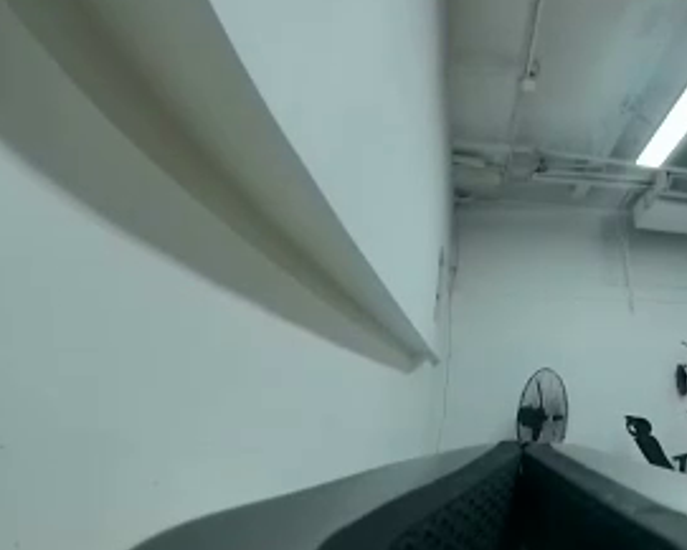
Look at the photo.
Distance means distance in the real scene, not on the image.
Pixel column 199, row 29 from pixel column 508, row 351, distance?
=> approximately 10.9 ft
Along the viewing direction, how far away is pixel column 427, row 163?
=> approximately 5.6 ft
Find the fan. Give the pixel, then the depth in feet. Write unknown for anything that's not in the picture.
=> column 538, row 409, 8.7 ft
